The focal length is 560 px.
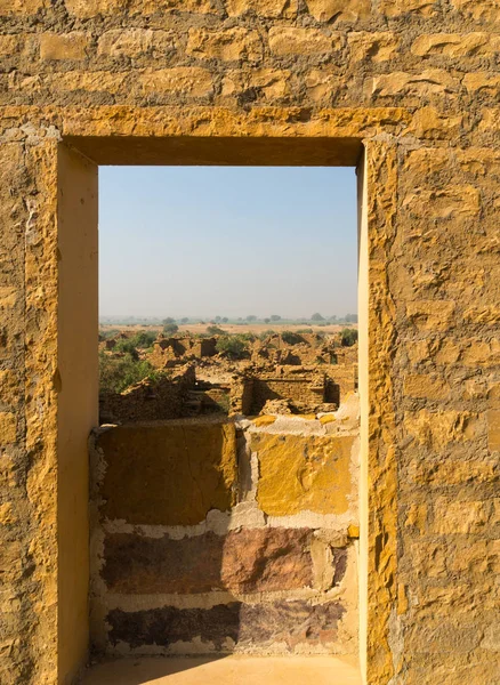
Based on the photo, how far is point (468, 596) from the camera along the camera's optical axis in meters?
2.04

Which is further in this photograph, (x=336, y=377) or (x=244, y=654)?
(x=336, y=377)

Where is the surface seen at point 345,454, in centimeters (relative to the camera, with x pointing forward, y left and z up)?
(236, -40, -48)

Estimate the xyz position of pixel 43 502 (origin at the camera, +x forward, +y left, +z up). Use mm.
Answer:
(2018, 744, -579)

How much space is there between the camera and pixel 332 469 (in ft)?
7.77

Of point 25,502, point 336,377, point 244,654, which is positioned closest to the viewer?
point 25,502

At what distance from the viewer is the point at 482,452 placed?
2.04 m

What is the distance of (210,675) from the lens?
2.27m

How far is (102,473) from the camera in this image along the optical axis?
7.93 ft

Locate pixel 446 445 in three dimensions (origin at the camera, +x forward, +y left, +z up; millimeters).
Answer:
(2041, -719, -377)

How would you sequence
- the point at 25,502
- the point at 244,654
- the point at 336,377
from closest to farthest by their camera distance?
the point at 25,502 < the point at 244,654 < the point at 336,377

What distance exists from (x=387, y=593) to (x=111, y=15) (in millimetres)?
2343

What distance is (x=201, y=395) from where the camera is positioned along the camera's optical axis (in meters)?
14.0

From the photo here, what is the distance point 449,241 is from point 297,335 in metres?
44.0

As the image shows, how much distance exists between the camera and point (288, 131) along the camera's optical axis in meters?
2.04

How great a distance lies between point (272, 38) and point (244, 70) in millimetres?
155

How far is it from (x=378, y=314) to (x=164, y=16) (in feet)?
4.41

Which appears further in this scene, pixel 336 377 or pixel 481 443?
pixel 336 377

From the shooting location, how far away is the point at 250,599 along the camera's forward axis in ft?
7.88

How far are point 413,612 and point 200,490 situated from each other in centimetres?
95

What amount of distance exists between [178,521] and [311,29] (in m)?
2.02

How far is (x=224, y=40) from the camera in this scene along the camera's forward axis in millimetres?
2041
